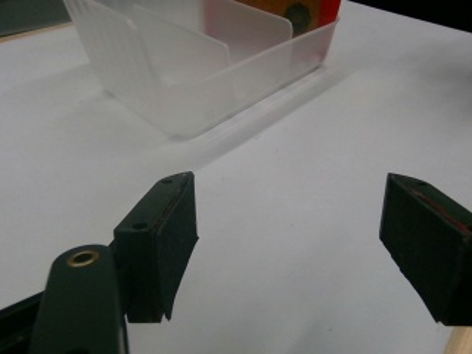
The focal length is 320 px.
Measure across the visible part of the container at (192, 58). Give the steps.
Actual span ~ 21.4 cm
Opposite edges: (93, 68), (314, 68)
Span in the image = 314 - 93 = 221 px
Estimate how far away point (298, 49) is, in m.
0.298
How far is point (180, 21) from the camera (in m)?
0.343
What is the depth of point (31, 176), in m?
0.220
